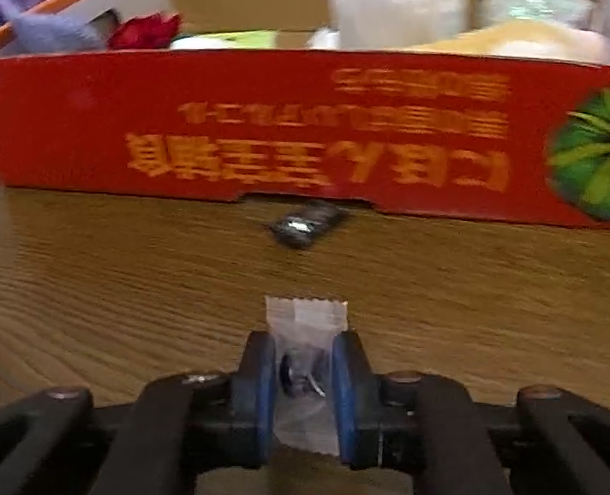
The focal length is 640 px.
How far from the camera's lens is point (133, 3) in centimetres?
39.7

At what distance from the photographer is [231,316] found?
21.5 cm

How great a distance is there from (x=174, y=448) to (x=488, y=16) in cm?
35.6

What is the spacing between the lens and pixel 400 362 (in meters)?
0.193

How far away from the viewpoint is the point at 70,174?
0.919ft

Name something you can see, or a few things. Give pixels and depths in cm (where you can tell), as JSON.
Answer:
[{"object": "orange cardboard box", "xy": [352, 136], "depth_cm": 23.2}, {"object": "pale green packet", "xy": [236, 38]}, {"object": "purple knitted cloth", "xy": [44, 29], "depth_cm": 24.2}]

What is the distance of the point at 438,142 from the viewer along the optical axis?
0.225 meters

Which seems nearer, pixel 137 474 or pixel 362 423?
pixel 137 474

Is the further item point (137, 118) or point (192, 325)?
point (137, 118)

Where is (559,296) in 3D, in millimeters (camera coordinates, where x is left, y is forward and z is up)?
(-88, 209, -18)

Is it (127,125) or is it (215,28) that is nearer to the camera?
(127,125)

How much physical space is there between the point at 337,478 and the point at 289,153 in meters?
0.128

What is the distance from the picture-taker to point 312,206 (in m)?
0.251

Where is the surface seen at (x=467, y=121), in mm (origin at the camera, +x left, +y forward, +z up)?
(-57, 217, 44)

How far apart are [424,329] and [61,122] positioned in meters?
0.176

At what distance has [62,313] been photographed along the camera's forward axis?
22.2 centimetres

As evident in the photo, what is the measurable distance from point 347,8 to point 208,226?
127 millimetres

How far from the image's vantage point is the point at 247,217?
26.0 centimetres
